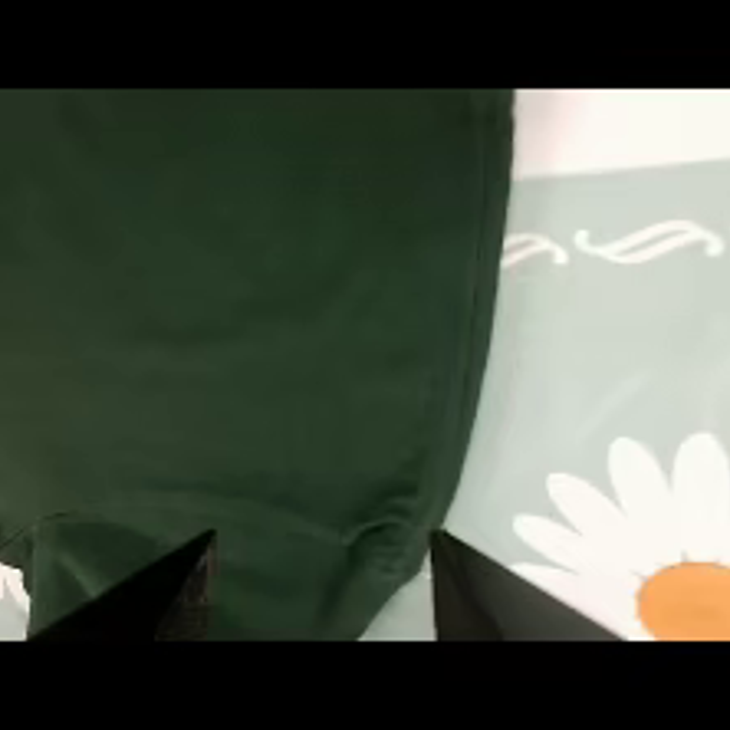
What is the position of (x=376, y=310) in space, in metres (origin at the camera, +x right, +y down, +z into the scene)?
(0.003, -0.016, 0.227)

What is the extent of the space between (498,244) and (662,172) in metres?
0.042

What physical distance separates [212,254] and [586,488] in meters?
0.136

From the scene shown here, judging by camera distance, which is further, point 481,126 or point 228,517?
point 228,517

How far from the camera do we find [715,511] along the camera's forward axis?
8.51 inches

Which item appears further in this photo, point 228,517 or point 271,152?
point 228,517

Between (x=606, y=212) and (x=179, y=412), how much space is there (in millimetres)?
164

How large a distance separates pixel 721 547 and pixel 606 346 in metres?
0.069

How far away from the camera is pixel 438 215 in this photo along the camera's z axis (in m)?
0.207

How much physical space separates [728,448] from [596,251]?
0.064m

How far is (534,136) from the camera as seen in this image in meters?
0.190

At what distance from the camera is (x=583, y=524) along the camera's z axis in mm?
234

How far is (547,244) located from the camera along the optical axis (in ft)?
0.657

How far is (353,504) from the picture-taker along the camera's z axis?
0.874 feet

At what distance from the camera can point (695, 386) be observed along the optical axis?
203mm

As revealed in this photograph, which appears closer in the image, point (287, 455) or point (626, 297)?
point (626, 297)

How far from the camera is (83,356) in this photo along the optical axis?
0.930ft

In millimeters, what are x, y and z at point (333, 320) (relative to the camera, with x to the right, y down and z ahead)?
(-10, -14, 233)

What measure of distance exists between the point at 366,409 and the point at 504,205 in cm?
8.0

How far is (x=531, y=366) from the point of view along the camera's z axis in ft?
0.712

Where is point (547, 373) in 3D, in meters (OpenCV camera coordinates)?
(0.051, 0.002, 0.216)
